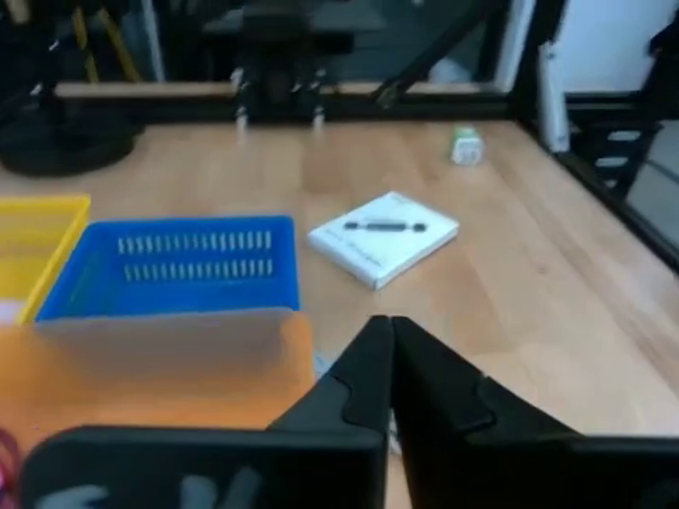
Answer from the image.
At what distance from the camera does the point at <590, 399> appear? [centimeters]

approx. 30.0 cm

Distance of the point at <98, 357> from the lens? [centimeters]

approx. 26.5 cm

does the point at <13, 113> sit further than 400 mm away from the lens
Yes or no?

yes

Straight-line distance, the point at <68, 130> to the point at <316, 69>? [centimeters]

approx. 33.3 cm

